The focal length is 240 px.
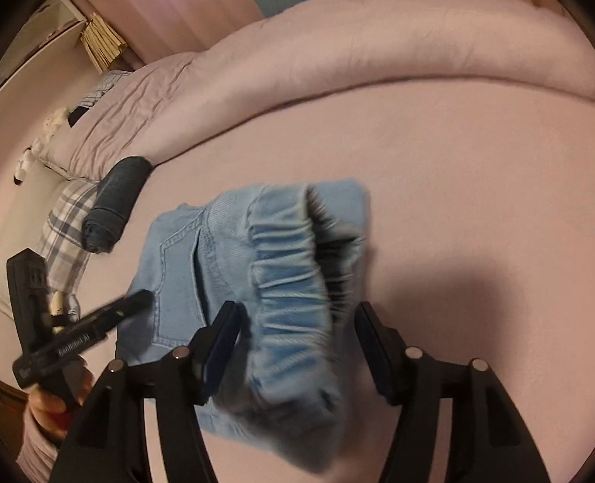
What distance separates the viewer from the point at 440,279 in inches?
4.80

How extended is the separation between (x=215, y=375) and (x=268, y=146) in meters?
0.253

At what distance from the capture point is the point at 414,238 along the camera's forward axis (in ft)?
0.463

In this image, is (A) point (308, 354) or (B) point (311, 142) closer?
(A) point (308, 354)

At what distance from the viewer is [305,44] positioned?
22.6 cm

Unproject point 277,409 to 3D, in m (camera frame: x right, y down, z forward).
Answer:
(-0.009, 0.074, 0.085)

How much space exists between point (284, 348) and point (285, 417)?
0.036 metres

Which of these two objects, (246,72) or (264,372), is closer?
(264,372)

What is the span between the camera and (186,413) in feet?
0.151

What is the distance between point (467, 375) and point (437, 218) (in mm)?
109

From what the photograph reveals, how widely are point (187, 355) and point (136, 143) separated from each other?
604 mm

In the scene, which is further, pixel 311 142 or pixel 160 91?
pixel 160 91

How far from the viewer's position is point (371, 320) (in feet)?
0.310

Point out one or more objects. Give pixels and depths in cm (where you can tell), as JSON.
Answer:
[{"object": "rolled dark garment", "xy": [115, 207], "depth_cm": 38.9}, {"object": "elastic waistband", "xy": [291, 287], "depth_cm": 10.1}, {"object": "back pocket", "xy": [175, 271]}, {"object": "plaid pillow", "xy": [68, 230]}]

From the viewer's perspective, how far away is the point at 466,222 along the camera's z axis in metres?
0.127

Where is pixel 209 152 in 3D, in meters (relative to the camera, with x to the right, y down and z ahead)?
(-0.142, -0.145, 0.348)

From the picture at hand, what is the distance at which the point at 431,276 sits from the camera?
125 mm

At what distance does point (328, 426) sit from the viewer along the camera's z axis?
0.084 metres
